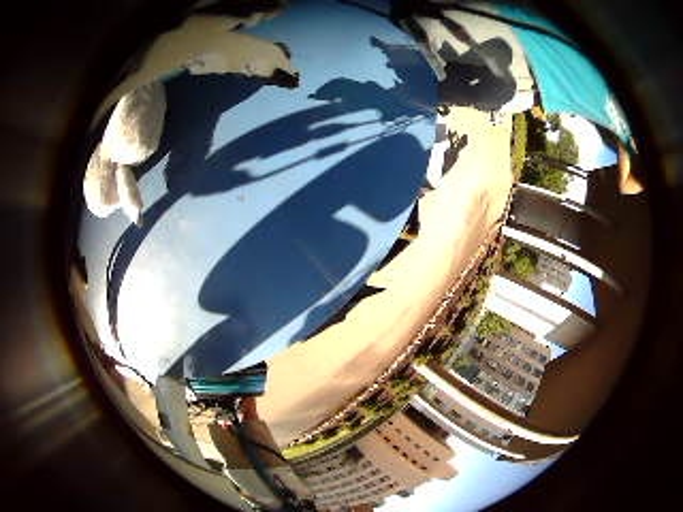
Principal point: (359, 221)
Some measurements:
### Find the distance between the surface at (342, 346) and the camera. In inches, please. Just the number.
70.7

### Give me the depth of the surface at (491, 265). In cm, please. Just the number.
536.7

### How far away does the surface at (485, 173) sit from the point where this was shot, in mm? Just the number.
2984

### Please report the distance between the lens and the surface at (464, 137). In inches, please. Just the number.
74.2

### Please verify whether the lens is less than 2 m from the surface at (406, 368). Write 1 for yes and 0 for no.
0

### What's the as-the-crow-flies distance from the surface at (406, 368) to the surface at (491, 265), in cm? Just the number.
515.9

